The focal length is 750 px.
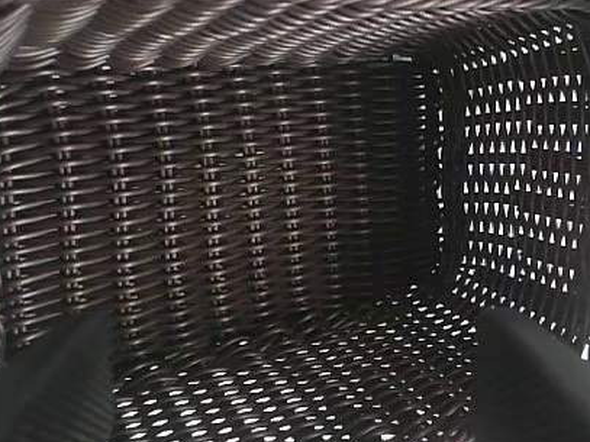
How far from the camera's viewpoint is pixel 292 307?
1.094 ft

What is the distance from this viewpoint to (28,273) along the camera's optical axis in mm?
269

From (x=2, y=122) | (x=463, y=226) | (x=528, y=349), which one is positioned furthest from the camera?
(x=463, y=226)

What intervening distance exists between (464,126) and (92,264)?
18.4 centimetres

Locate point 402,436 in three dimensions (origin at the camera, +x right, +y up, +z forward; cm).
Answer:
(3.9, -7.8, 27.5)

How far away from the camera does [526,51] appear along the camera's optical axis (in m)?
0.318

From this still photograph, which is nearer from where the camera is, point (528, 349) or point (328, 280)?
point (528, 349)

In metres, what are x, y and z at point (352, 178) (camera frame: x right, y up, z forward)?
(0.027, 0.019, 0.342)

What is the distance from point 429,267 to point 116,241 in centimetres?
16.4

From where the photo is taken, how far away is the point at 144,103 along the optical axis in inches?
11.11

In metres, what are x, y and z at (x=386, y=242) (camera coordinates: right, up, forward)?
(0.044, -0.010, 0.358)

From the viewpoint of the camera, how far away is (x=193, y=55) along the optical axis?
270 millimetres

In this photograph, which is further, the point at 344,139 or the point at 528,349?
the point at 344,139

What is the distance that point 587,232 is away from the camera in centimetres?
31.6

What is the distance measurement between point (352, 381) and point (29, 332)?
125 mm

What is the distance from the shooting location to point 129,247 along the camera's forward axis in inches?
11.28

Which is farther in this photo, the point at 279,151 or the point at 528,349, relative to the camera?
the point at 279,151

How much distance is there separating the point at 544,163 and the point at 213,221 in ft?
0.477

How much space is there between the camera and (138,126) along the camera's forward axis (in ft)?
0.922

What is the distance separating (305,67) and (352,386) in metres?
0.134

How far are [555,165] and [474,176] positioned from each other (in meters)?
0.044

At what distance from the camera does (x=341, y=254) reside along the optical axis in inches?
13.54

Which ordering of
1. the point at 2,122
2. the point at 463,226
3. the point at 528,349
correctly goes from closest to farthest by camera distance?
the point at 528,349 < the point at 2,122 < the point at 463,226
